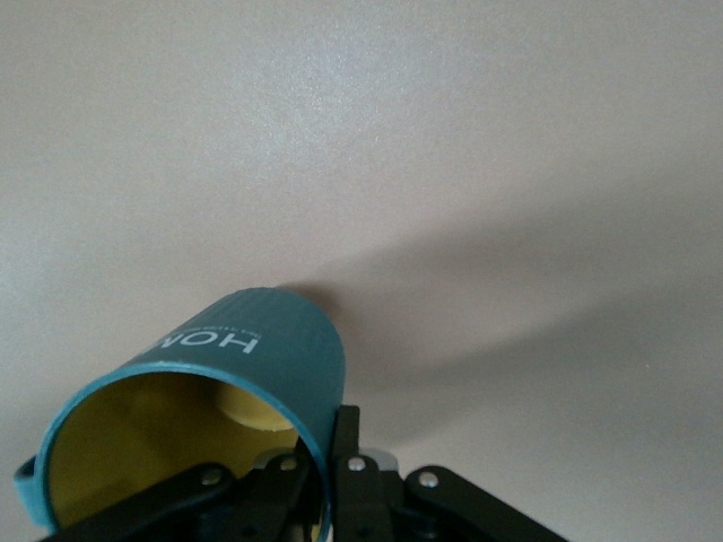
Which is the more faraway one, point (531,367) or point (559,111)?
Point (531,367)
What's the camera's distance to point (289,155) (meters)?
0.215m
Find the depth of point (446,353). (in meters)
0.226m
Tell me how far into the scene point (69,42) sits, measured from the camera. (in meters)
0.219m
Looking at this photo, what's the depth of point (340,325) (meters)?
0.231m
Camera-to-point (491,464) range (meters)?
0.236m
